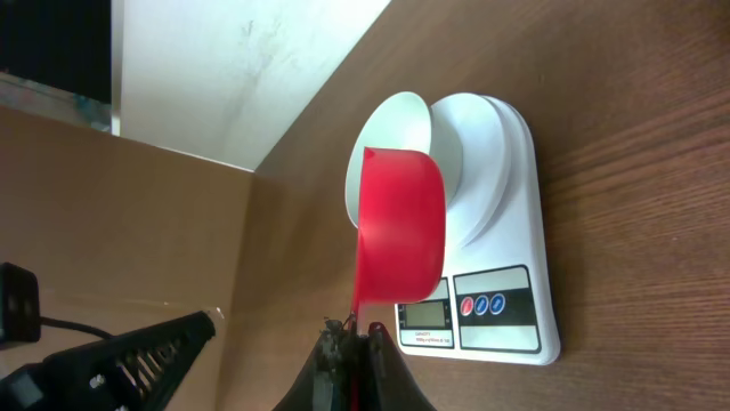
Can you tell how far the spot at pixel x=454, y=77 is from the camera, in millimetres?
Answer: 392 mm or so.
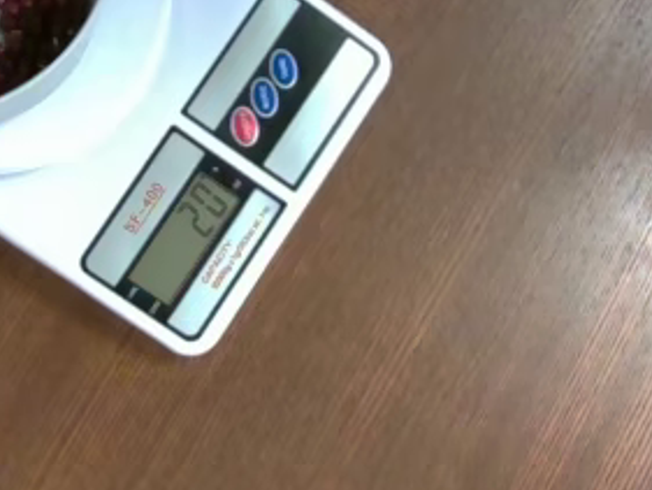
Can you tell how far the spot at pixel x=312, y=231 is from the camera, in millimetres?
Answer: 323 mm or so.
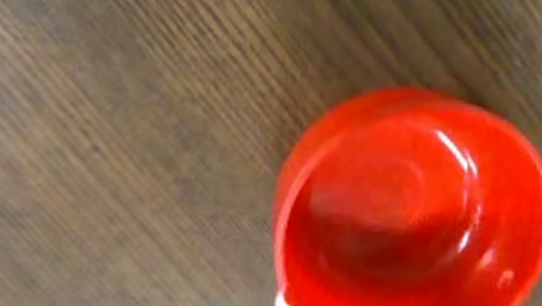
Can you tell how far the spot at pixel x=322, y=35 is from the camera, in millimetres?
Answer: 140 mm or so.
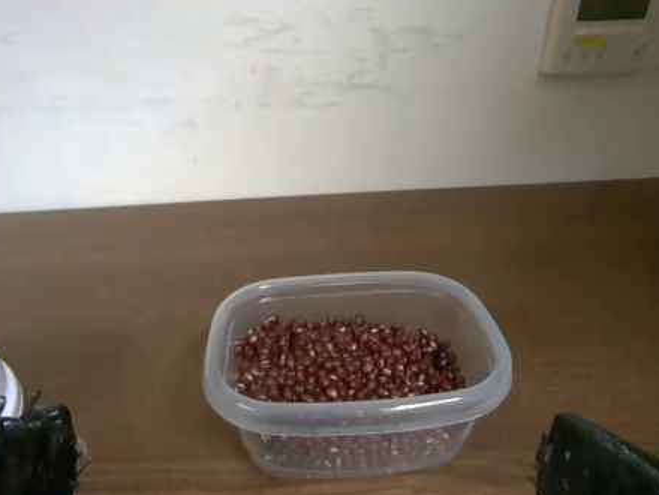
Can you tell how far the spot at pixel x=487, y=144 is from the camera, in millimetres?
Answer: 627 mm or so.
